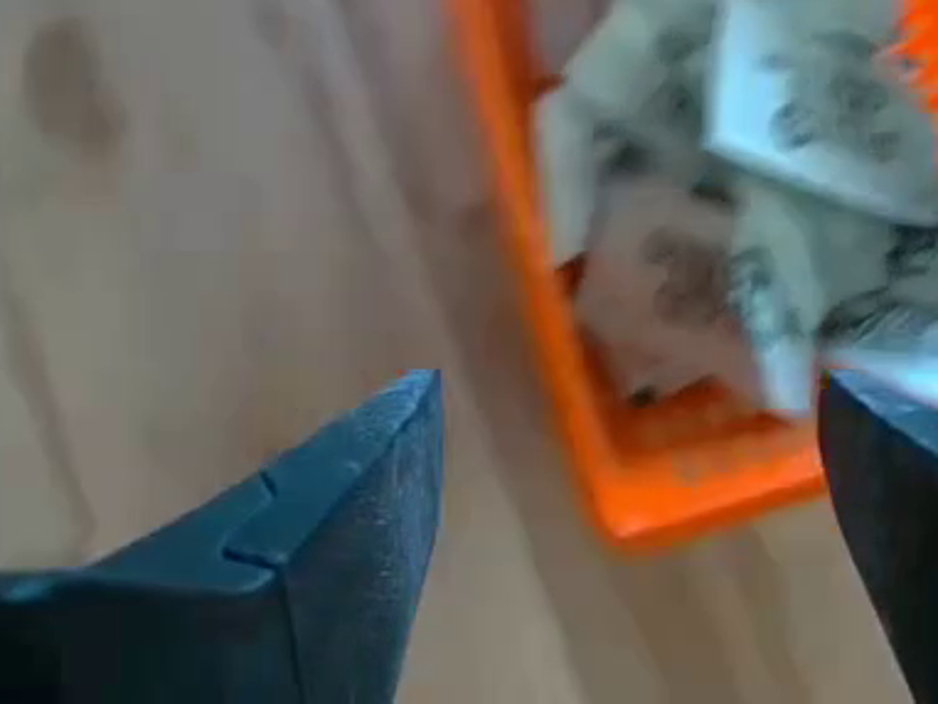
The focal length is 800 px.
Which way to the orange bin located at [693, 461] from the tool tip, left or right?
From the hand's current position, the orange bin located at [693, 461] is to the right.

How far in front of the end effector tip, along its axis, is the orange bin located at [693, 461]? No need to be exact.
Along where the gripper points, the separation between its tips and the orange bin located at [693, 461] is 3 centimetres.

